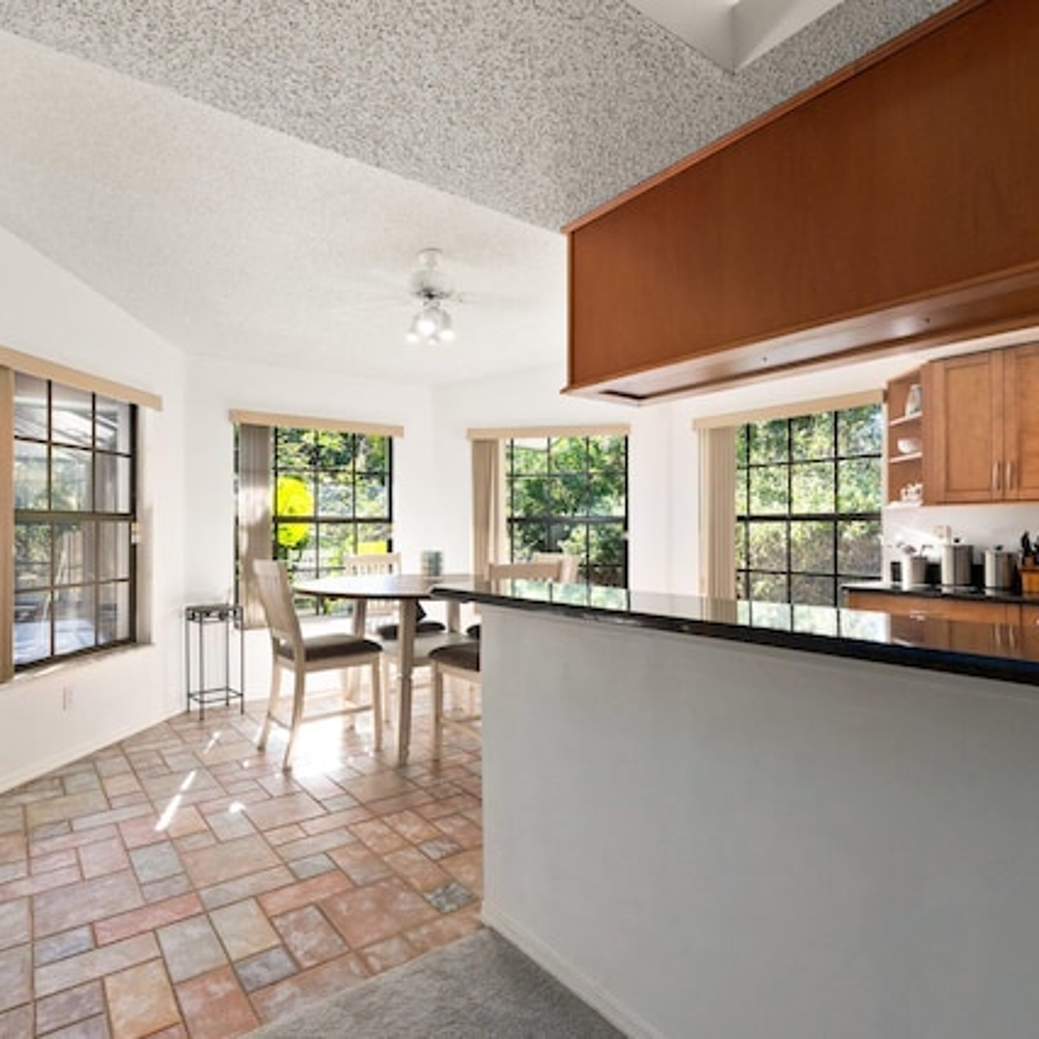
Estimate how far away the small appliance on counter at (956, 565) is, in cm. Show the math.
Endpoints: (955, 541), (955, 589)
Physical span ≈ 24.9 cm
Span in the image = 589 - 541 = 48 px
Focal length ≈ 700 px
Depth = focal length · physical span / span in the image = 700 · 24.9 / 48 = 363.1 cm
